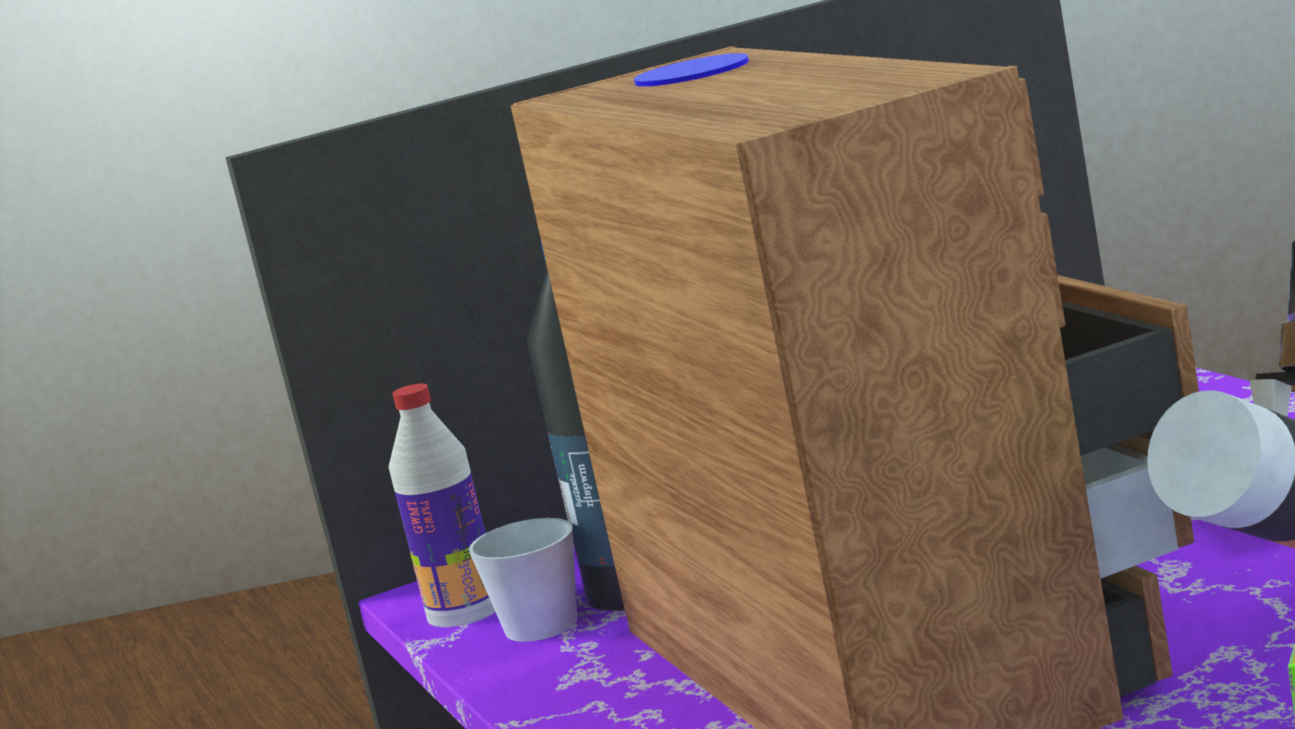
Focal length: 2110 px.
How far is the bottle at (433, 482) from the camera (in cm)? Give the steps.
True size ≈ 21.0 cm
Edge pixels: (409, 386), (468, 623)
Size in the image = √((468 - 409)² + (623 - 386)²) = 244 px
Depth = focal length × true size / size in the image = 2110 × 21.0 / 244 = 181.6 cm
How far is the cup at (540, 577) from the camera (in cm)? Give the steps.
True size ≈ 7.3 cm
Edge pixels: (486, 591), (574, 569)
Size in the image = √((574 - 486)² + (591 - 569)²) = 91 px
Depth = focal length × true size / size in the image = 2110 × 7.3 / 91 = 169.3 cm
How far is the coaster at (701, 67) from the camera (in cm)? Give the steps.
True size ≈ 8.4 cm
Edge pixels: (635, 81), (747, 58)
Size in the image = √((747 - 635)² + (81 - 58)²) = 114 px
Depth = focal length × true size / size in the image = 2110 × 8.4 / 114 = 155.5 cm
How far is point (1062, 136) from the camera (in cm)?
213.5
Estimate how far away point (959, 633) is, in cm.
132.7
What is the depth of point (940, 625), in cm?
132.1
